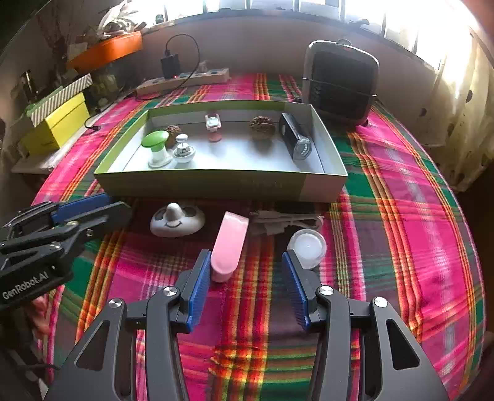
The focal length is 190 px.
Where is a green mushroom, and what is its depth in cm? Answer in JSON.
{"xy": [155, 144], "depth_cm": 17.6}
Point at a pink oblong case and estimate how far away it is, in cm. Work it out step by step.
Location: (229, 244)
Edge pixels: (217, 282), (237, 214)
Size in pixels = √((237 - 217)² + (282 - 214)²) = 71 px
Real size ≈ 5.0 cm
Depth = focal length × real size / size in pixels = 190 × 5.0 / 71 = 13.4 cm
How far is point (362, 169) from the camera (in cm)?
19.7
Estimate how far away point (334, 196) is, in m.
0.158
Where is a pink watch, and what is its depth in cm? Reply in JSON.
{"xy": [213, 123], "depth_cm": 21.4}
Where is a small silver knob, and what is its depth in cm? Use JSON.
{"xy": [184, 150], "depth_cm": 18.8}
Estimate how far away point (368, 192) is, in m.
0.175
